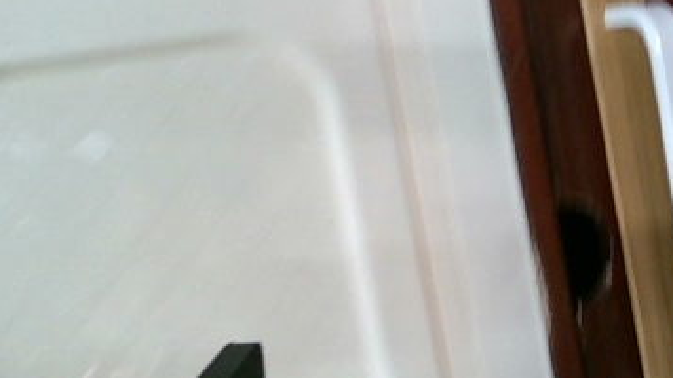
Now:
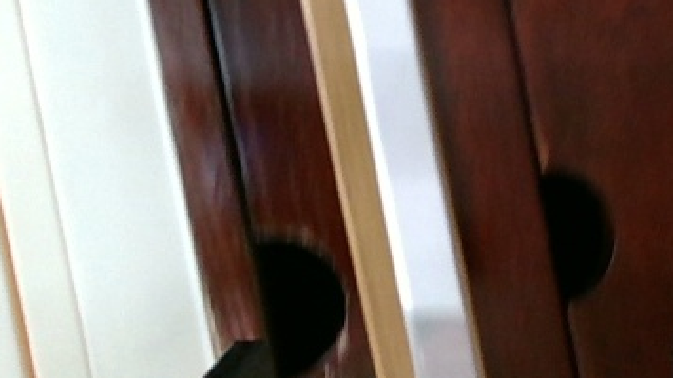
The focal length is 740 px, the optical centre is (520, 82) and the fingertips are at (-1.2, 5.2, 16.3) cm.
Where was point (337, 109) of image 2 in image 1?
[611, 114]
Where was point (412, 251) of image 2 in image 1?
out of view
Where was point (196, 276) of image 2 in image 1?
[527, 230]
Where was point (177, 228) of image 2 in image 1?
[513, 200]
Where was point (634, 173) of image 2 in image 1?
out of view
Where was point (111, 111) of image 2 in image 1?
[474, 118]
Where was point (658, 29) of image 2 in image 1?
out of view
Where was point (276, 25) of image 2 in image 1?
[570, 56]
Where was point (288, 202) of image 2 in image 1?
[578, 181]
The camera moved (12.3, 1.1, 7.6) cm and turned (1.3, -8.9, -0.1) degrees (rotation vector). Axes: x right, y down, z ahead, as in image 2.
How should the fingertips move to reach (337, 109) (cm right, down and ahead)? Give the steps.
Same point in image 1: (611, 114)
Lens distortion: small
Without the rotation = (611, 114) rotated by (-1.3, 8.9, 0.1) degrees = (731, 132)
Shift in x = 731 - 337 = 394 px
Pixels from centre = 731 - 520 = 211 px
Depth = (focal length * move right - pixels from centre * move ahead) / shift = (740 * 12.3 - 211 * 7.6) / 394 = (9102 - 1603.6) / 394 = 7498.4 / 394 = 19.0 cm
Right of the camera = (x - centre x) * depth / focal length = (337 - 520) * 19.0 / 740 = -4.7 cm
Down from the camera = (y - centre y) * depth / focal length = (109 - 82) * 19.0 / 740 = 0.7 cm
From the fingertips = (right, down, depth) - fingertips = (-4.7, 0.7, 19.0) - (-1.2, 5.2, 16.3) = (-3.5, -4.5, 2.7) cm
Is that point where the fingertips would close? no
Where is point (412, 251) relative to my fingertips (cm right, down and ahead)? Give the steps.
Same point in image 1: out of view, so can't triangulate
Estimated depth: about 16.8 cm
Right of the camera = (x - centre x) * depth / focal length = (412 - 520) * 16.8 / 740 = -2.5 cm
Down from the camera = (y - centre y) * depth / focal length = (251 - 82) * 16.8 / 740 = 3.8 cm
From the fingertips = (right, down, depth) - fingertips = (-2.5, 3.8, 16.8) - (-1.2, 5.2, 16.3) = (-1.3, -1.4, 0.5) cm
Is that point where the fingertips would close? maybe
